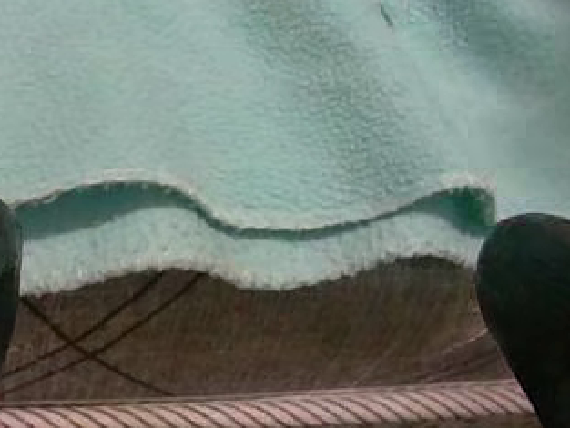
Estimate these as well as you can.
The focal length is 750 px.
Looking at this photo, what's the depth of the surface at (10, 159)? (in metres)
0.166 metres

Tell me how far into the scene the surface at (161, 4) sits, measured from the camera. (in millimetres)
208 millimetres

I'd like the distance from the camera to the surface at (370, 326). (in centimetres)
22.0 centimetres

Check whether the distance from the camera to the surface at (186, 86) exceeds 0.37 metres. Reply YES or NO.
NO

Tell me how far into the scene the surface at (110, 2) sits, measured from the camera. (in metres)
0.203 metres

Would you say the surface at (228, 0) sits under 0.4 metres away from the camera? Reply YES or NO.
YES

